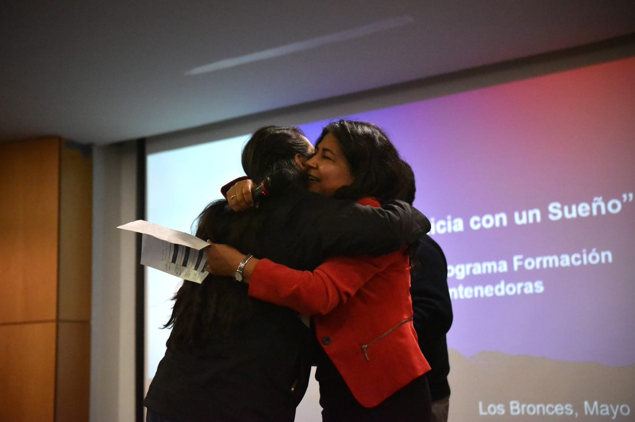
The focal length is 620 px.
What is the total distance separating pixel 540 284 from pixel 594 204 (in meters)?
0.56

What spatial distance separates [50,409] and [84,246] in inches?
49.7

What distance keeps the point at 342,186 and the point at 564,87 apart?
9.44ft

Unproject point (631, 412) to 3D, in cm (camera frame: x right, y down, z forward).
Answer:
(171, 110, 340)

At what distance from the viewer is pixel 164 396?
1257mm

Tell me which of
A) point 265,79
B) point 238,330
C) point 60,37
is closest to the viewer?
point 238,330

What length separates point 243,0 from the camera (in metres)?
3.11

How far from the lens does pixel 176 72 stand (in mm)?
3963

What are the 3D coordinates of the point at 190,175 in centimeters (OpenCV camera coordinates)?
(-99, -27, 486)

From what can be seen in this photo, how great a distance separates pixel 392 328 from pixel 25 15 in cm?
277

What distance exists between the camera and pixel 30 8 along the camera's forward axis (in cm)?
312

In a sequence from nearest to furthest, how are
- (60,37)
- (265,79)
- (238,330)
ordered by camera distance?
(238,330) → (60,37) → (265,79)

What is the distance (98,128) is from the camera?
15.9ft

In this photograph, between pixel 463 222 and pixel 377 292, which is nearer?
pixel 377 292

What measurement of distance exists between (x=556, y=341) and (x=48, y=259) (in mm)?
3641

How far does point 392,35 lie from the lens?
11.6 feet

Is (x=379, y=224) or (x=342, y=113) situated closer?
(x=379, y=224)

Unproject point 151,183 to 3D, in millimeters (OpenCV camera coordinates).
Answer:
(-1351, -221, 5074)

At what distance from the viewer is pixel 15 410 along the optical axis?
4.61 m

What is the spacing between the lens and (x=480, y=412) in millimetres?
3752

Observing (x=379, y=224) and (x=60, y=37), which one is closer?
(x=379, y=224)

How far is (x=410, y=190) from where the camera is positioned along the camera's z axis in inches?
63.7

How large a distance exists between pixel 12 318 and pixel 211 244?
410 centimetres
